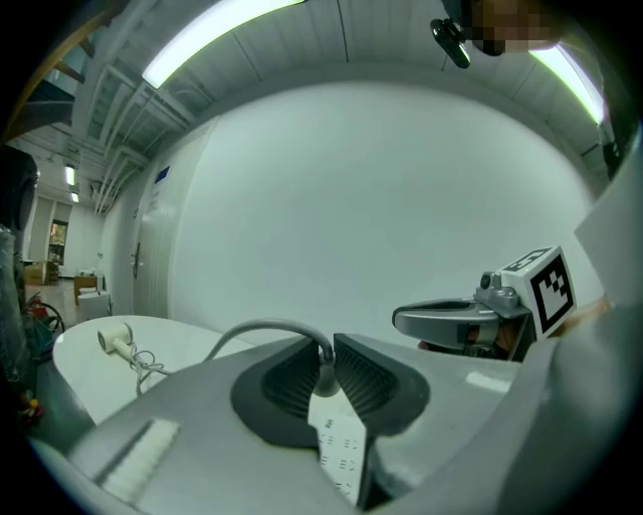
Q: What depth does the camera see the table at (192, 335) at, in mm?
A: ~460 mm
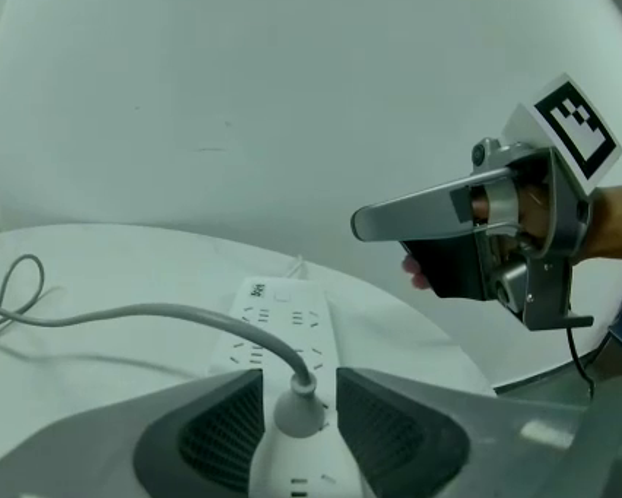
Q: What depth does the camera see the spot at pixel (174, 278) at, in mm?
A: ~258 mm
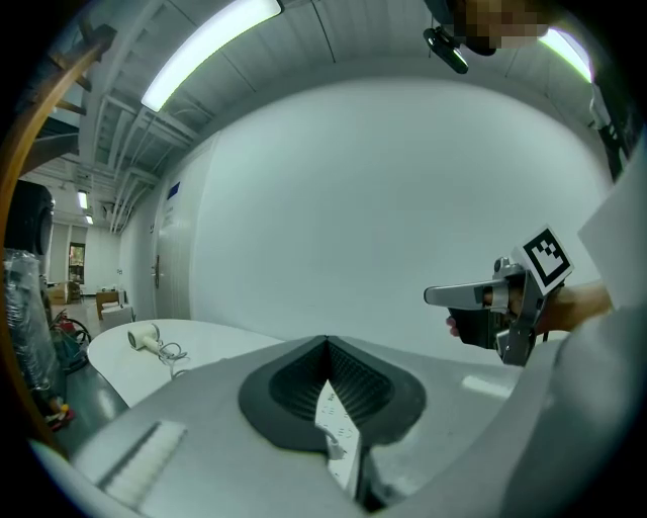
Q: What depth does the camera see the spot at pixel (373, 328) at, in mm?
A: ~478 mm
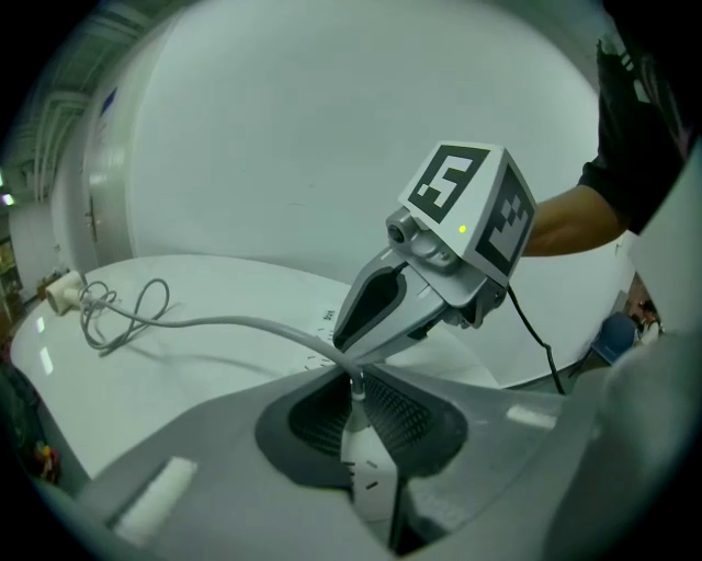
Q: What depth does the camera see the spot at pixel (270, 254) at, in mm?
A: ~442 mm
